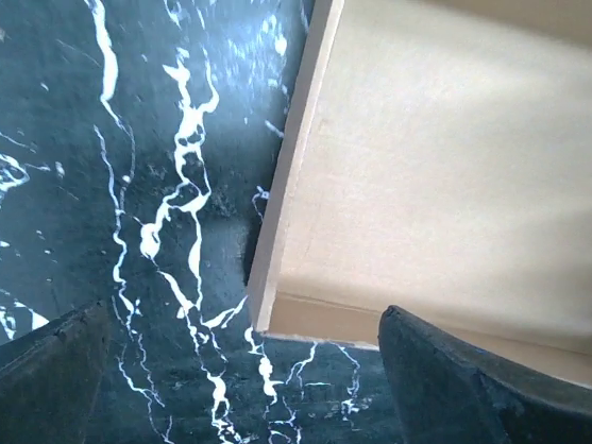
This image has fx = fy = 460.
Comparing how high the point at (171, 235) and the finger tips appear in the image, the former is higher.
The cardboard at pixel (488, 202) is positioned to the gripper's right.
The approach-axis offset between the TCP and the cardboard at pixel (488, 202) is 121 millimeters.
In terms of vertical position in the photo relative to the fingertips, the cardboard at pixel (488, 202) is further up.
